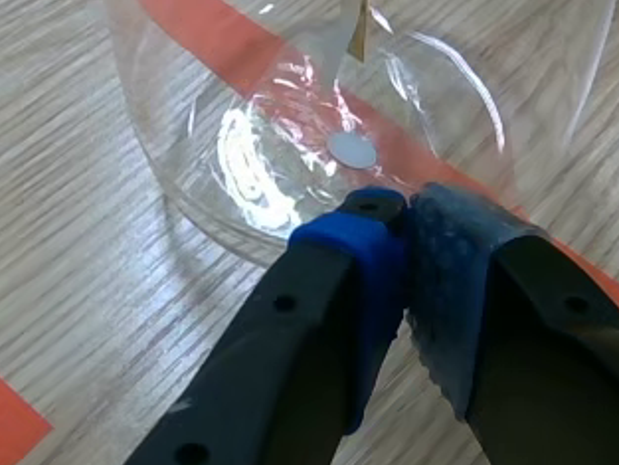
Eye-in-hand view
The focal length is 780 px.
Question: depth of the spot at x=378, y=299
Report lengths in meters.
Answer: 0.111 meters

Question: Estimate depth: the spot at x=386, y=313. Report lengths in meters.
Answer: 0.115 meters

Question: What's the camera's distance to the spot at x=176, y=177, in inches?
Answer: 7.0 inches

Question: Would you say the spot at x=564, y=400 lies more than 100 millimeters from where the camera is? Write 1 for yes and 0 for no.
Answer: 0

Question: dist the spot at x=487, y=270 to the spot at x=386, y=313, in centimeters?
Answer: 2.2 centimeters

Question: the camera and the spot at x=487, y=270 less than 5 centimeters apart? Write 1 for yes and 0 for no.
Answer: 0

